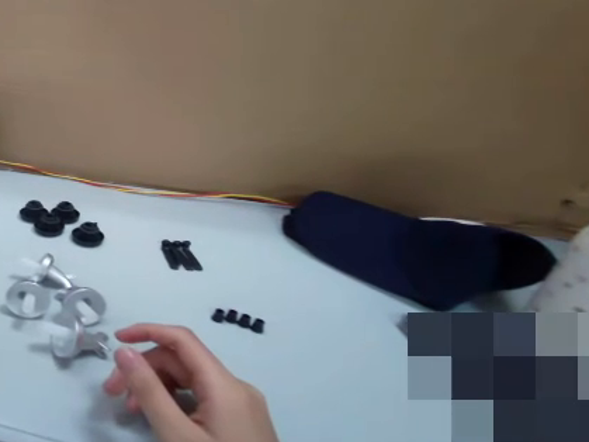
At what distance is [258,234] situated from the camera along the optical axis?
580 millimetres

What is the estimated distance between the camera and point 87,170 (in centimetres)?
57.9

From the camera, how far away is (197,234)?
21.31 inches

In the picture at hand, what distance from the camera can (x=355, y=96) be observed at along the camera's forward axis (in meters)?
0.594

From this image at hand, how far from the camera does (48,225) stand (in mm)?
455

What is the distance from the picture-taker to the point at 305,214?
23.64 inches

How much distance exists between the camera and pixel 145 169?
0.599 m

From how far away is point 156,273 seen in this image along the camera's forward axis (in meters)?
0.467

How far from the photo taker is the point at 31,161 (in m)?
0.555
